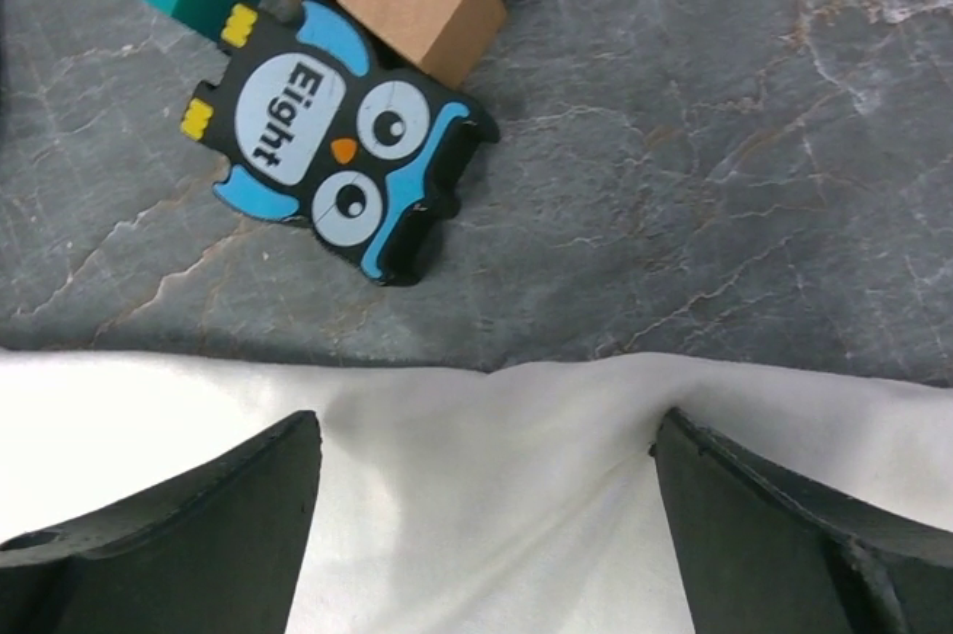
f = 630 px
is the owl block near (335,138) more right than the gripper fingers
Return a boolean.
False
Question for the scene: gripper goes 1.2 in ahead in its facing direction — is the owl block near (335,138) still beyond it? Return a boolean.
True
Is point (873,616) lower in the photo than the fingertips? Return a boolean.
True
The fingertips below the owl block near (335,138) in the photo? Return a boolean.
True
